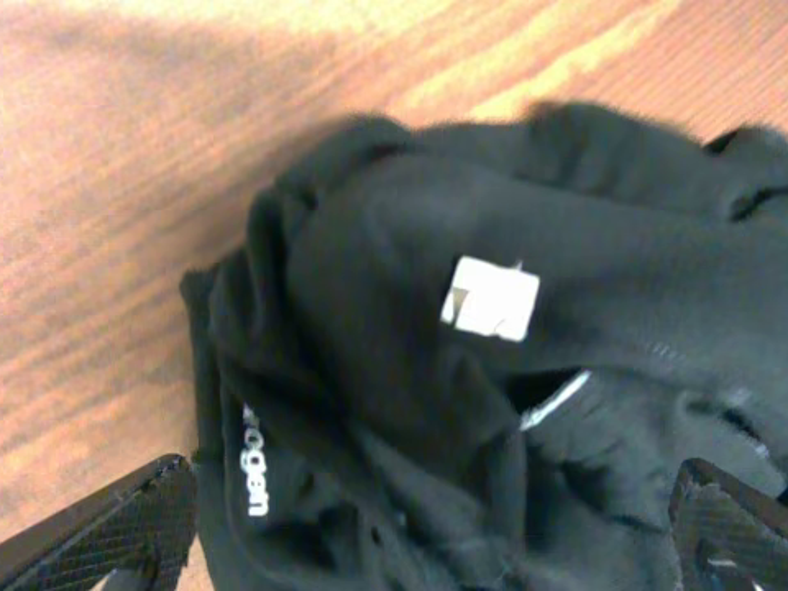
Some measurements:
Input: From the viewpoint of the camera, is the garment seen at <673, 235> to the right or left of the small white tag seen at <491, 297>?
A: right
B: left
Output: A
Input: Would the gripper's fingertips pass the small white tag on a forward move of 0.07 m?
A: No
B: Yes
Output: A
